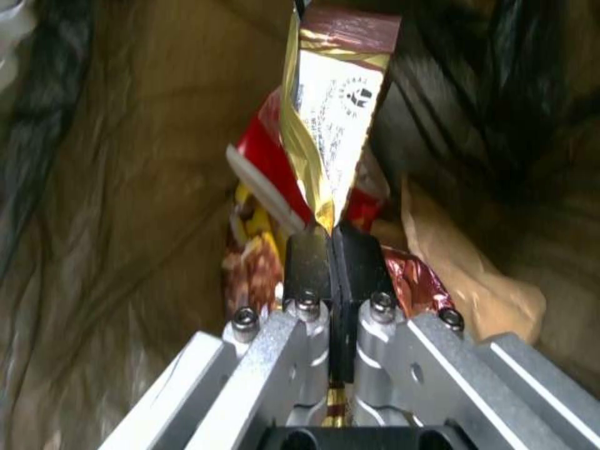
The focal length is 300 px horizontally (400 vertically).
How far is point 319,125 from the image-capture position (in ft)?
0.434

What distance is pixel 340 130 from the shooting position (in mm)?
130

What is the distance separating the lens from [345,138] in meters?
0.129

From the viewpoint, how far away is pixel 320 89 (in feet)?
0.433

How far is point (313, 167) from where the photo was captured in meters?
0.136

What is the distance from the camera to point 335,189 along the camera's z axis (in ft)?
0.433

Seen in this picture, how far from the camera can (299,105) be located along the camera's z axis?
13.5cm

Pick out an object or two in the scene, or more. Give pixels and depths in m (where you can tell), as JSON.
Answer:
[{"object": "red-and-white packet", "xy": [266, 165]}, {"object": "brown paper bag", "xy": [481, 282]}, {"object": "gold-and-white snack wrapper", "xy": [335, 113], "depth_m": 0.130}, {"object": "yellow snack wrapper", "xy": [250, 246]}]
